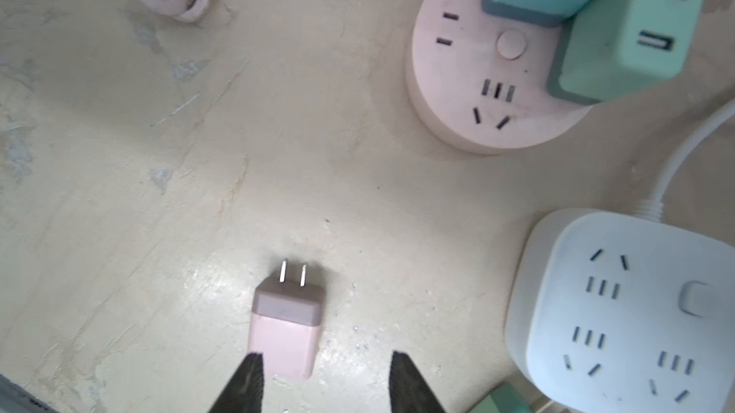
If this shot were printed on clear film and looked at from the back, would the teal adapter at (626, 41) appear on the left or right of the plug at (289, 301)? left
If you guide a person sharing the camera's view toward the teal adapter at (626, 41) by clock directions, with 12 straight ahead, is it closer to 3 o'clock or 9 o'clock? 3 o'clock
